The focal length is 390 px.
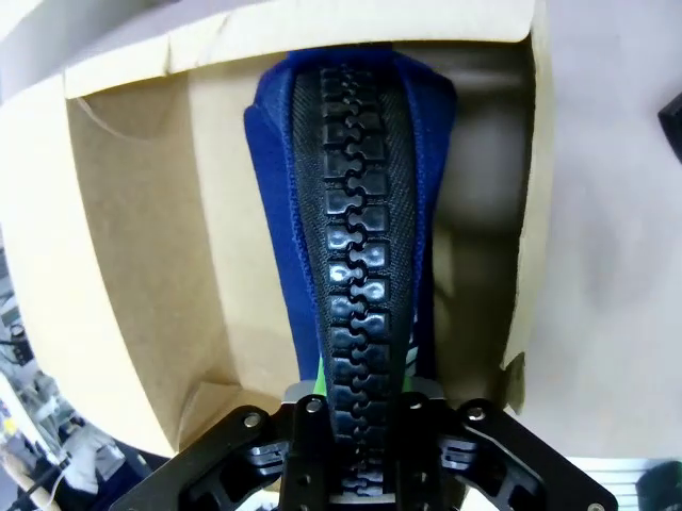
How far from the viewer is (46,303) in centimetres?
21.1

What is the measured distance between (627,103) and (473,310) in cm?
13.0

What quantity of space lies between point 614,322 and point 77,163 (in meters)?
0.28

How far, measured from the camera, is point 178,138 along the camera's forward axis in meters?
0.20

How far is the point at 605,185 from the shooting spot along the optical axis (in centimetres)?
14.6

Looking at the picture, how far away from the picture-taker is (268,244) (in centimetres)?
22.3

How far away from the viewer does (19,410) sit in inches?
50.11

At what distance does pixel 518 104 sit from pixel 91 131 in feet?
0.64

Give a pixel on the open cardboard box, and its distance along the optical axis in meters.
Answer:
(140, 277), 0.191 meters

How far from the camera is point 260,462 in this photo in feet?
0.32

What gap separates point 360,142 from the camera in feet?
0.24

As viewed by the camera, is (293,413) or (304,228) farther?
(293,413)

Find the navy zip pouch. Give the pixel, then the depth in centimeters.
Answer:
[352, 213], 7.6 centimeters

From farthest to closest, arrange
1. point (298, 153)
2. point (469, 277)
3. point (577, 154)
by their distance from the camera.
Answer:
point (469, 277)
point (577, 154)
point (298, 153)

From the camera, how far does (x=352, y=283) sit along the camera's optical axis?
0.08 metres

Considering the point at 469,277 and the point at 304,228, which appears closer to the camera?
the point at 304,228

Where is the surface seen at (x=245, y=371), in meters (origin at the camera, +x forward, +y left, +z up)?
(0.276, 0.071, -0.080)

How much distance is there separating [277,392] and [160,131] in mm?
197

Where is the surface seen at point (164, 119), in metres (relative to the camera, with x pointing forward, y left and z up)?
(0.187, 0.096, 0.079)
